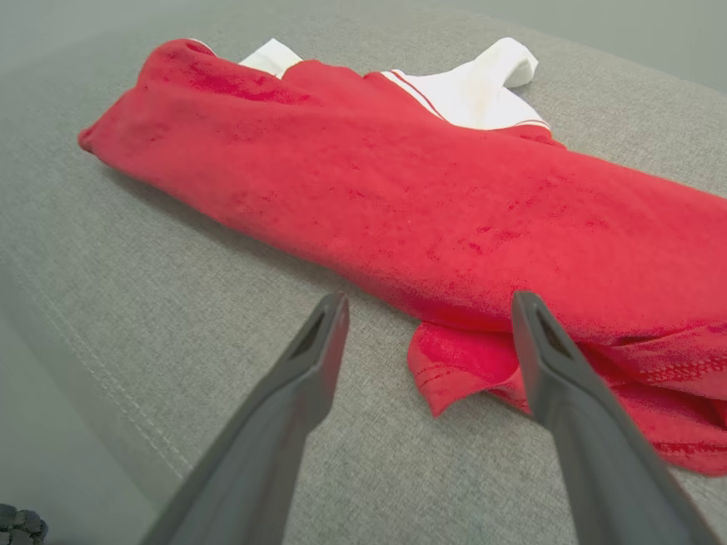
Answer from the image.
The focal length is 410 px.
| measured depth of the point at (500,417) | 16.1 centimeters |
| measured depth of the point at (352,284) | 20.6 centimeters |
| measured depth of the point at (470,84) | 26.6 centimeters |
| measured depth of the point at (241,240) | 23.3 centimeters |
| measured depth of the point at (215,5) | 45.9 centimeters |
| measured depth of the point at (415,173) | 17.5 centimeters |
| distance from camera to the point at (50,207) | 28.0 centimeters |
